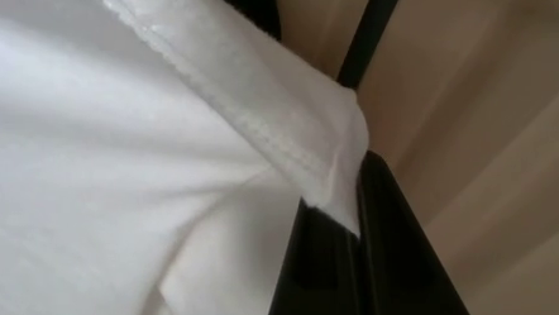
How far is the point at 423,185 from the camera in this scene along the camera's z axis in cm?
69.6

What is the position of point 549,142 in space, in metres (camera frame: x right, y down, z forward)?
(0.365, -0.021, 0.517)

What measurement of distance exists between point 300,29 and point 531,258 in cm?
54.8

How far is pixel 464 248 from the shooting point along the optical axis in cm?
72.9

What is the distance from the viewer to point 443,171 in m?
0.652

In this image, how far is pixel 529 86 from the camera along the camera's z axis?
1.617ft

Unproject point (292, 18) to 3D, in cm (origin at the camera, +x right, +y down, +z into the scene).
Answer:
(2.2, -21.5, 63.8)

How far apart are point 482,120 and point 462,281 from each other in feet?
1.305

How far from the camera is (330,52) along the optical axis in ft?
2.091

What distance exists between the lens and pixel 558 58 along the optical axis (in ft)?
1.492

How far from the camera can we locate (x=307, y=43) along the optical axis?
0.654 metres

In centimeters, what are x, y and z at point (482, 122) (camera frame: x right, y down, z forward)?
(29.1, -5.1, 55.9)

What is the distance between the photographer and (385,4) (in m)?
0.311

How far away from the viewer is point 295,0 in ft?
2.021

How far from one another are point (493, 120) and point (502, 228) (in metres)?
0.213

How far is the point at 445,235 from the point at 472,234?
0.178 feet
